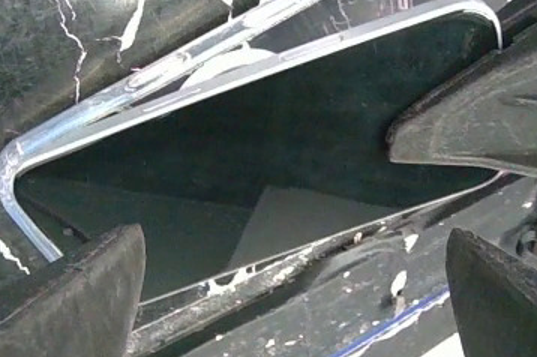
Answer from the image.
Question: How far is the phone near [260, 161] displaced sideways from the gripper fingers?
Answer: left 11 mm

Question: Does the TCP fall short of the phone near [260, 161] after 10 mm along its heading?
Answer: yes

